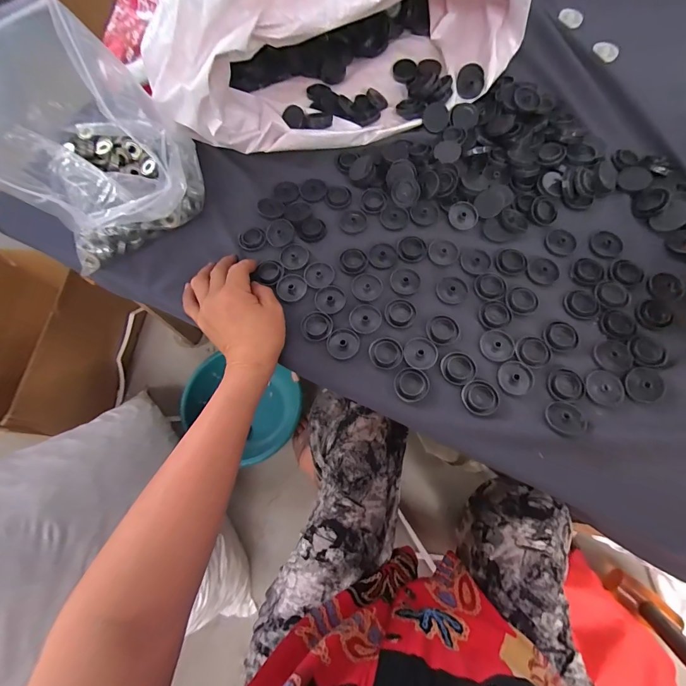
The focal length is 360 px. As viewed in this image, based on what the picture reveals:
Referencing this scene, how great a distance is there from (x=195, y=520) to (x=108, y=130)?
0.464 meters

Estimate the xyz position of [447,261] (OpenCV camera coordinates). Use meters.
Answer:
(0.118, -0.092, 0.407)

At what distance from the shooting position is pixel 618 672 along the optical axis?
1.889 ft

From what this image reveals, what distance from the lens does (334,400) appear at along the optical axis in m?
0.439

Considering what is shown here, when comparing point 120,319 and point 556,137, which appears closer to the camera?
point 556,137

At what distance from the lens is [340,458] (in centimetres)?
40.9

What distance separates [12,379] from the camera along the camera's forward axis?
86.0 cm

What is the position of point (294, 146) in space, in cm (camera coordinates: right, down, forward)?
(-5.9, -24.0, 44.2)

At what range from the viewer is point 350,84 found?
0.509 metres

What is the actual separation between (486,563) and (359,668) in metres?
0.188

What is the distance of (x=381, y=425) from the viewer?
0.408m

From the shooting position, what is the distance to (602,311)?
37.4cm

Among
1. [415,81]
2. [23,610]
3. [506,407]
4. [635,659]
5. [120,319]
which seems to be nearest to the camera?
[506,407]

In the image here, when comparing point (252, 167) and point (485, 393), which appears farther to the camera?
point (252, 167)

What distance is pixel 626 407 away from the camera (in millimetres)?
339

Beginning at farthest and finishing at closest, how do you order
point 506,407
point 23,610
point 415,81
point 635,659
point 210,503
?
point 635,659
point 415,81
point 23,610
point 506,407
point 210,503

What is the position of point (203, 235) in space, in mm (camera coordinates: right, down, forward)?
(-172, -132, 444)

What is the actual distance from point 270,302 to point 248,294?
0.92 inches

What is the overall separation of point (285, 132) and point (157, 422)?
54.8 centimetres

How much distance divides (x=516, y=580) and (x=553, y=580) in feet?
0.117

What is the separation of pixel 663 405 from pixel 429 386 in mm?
214

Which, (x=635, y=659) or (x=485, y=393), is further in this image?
(x=635, y=659)

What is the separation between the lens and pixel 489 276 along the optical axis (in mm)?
394
